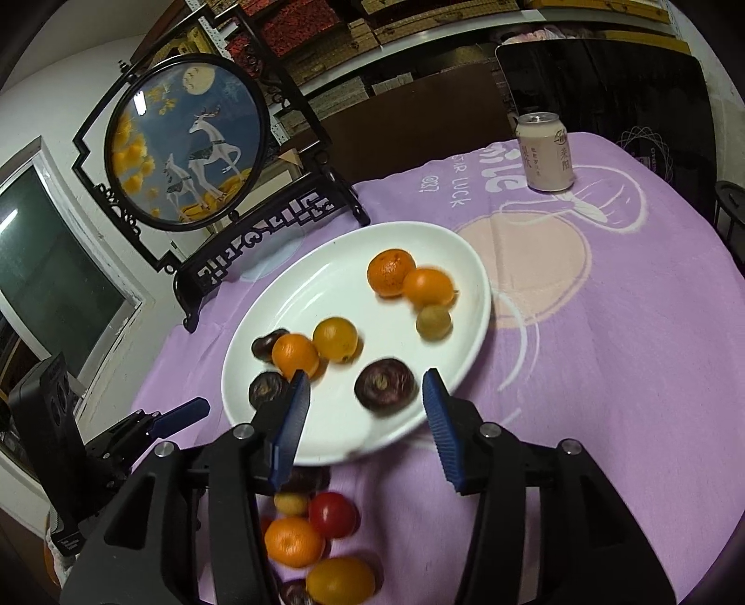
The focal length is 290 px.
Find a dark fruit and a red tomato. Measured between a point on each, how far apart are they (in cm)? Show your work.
Dark fruit: pixel (386, 385), depth ~ 17.7 cm
Red tomato: pixel (332, 515), depth ~ 13.1 cm
Gap in the image plane ~ 7.8 cm
Depth gap = 17.7 - 13.1 = 4.6 cm
Total distance = sqrt(gap in the image plane**2 + depth gap**2) = sqrt(7.8**2 + 4.6**2) = 9.1 cm
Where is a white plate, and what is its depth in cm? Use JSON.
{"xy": [327, 284], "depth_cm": 32.6}
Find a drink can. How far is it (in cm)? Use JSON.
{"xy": [541, 133], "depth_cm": 22.7}
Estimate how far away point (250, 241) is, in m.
0.472
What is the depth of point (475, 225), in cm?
29.0
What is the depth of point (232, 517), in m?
0.044
